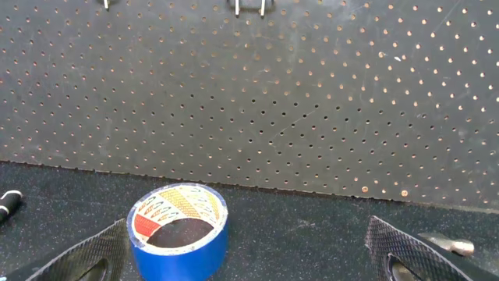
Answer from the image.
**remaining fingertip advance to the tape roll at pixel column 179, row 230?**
about 5.0 inches

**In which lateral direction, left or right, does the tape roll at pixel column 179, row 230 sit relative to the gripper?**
left

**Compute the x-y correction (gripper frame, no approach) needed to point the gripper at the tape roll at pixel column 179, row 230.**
left by 3.1 inches; down by 5.7 inches

